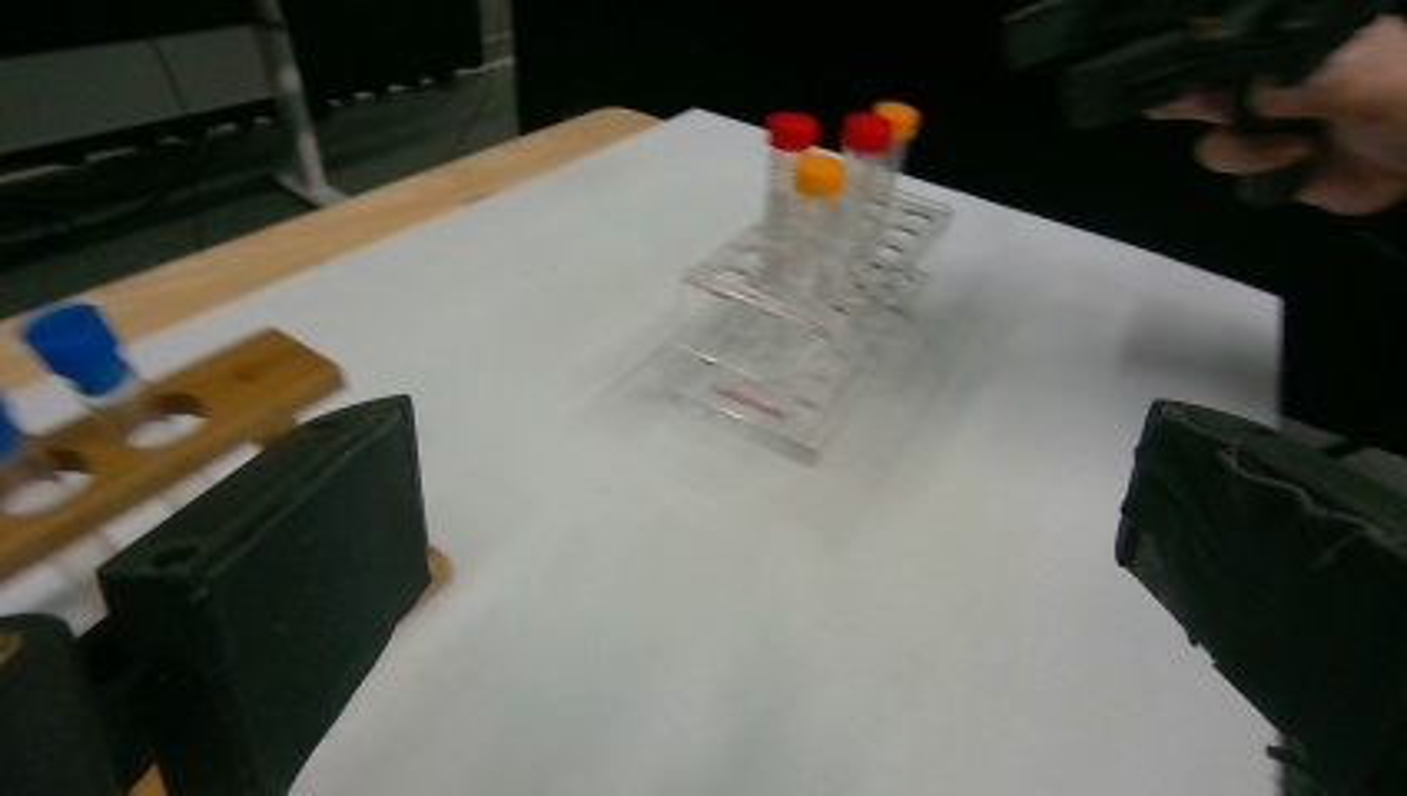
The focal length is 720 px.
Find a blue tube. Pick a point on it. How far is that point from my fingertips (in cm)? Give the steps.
Where the fingertips would meet: at (764, 446), depth ≈ 11.4 cm
Blue tube: at (81, 353), depth ≈ 17.1 cm
Ahead = object depth - fingertip depth = 17.1 - 11.4 = 5.7 cm
Right of the fingertips ≈ -15.8 cm
Down from the fingertips ≈ -1.8 cm
Distance = sqrt(ahead^2 + right^2 + down^2) = sqrt(5.7^2 + (-15.8)^2 + (-1.8)^2) = 16.9 cm
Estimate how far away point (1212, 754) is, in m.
0.24
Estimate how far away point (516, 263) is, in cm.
44.4
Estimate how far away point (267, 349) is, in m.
0.23
